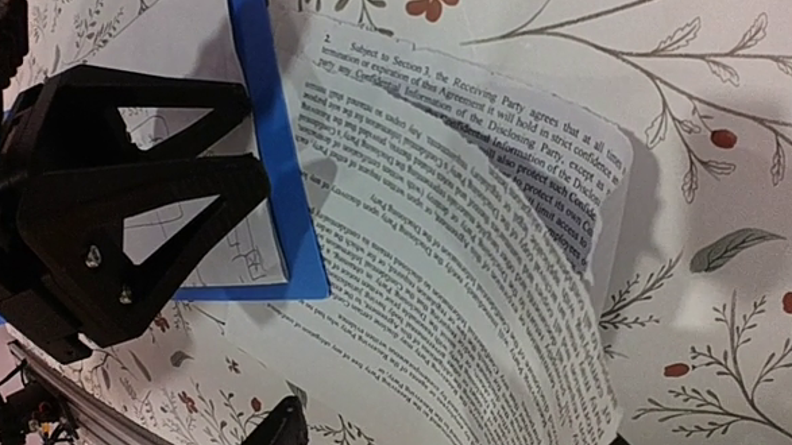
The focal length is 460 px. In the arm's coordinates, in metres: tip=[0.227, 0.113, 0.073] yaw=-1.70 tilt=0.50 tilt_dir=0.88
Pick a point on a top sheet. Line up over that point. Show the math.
Top sheet: at (449, 264)
Where the gripper would land: (486, 338)
Offset right in the picture ≈ -0.017 m
Offset up in the picture ≈ 0.016 m
Picture right, in the arm's axes = (cos(yaw), sin(yaw)) = (cos(-1.70), sin(-1.70)) = (-0.129, -0.992)
Picture up, in the arm's axes = (-sin(yaw), cos(yaw)) = (0.992, -0.129)
Move = offset right × picture right + offset up × picture up = -0.017 × (-0.129, -0.992) + 0.016 × (0.992, -0.129) = (0.018, 0.015) m
Target = tip + move = (0.227, 0.113) + (0.018, 0.015) = (0.245, 0.128) m
Length of the move = √(0.018² + 0.015²) = 0.023 m
Lined up before moving (within 0.02 m)? 0.023 ≥ 0.02, so no
